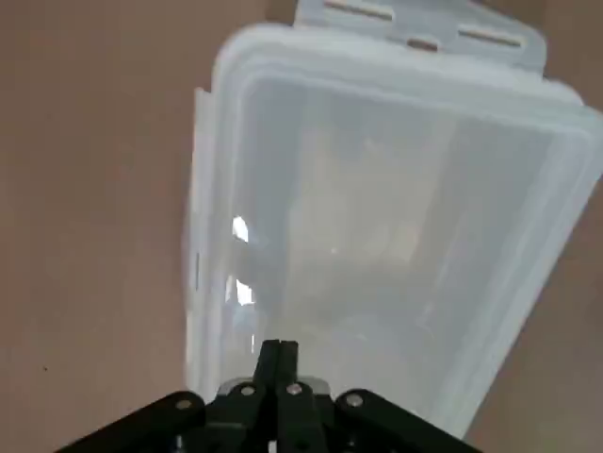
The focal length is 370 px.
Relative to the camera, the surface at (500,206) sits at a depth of 10.5 in.
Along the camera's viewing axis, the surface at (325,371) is 12.3 in out.
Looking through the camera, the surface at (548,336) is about 12.7 in away.
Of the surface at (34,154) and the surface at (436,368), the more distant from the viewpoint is the surface at (436,368).
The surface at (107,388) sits 14.3 in from the camera.
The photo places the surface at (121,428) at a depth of 3.6 in.
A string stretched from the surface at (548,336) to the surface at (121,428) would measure 13.9 in.
